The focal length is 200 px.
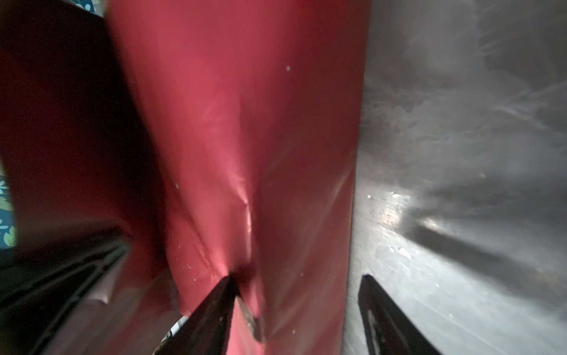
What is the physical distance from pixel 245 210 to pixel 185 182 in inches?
1.27

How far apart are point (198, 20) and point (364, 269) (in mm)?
144

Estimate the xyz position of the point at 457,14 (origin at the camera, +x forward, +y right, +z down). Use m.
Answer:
(0.073, 0.059, -0.055)

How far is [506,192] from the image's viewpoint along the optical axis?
0.08 metres

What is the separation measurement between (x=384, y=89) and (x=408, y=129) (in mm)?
21

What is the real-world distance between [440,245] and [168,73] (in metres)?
0.13

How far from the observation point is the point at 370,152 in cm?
10.8

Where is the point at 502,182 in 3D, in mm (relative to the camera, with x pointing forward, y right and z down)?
(77, 80, 4)

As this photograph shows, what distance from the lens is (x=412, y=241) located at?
0.11 m

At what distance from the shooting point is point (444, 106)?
82 millimetres

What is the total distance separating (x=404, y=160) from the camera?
0.10 m

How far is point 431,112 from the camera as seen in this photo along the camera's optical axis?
86mm

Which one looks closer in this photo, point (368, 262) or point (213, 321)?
point (213, 321)

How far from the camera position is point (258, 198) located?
0.06 meters

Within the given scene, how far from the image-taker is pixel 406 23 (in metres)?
0.08

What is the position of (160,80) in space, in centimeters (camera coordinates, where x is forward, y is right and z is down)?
(6.3, -4.3, -2.7)

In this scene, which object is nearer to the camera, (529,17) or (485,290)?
(529,17)

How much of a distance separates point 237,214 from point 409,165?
8.3 cm

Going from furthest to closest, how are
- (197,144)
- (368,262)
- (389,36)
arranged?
(368,262), (389,36), (197,144)

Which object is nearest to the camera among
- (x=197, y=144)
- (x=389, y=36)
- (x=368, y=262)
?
(x=197, y=144)

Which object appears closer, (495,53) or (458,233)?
(495,53)

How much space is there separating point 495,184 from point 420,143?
3.1cm

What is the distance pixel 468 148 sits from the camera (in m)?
0.08
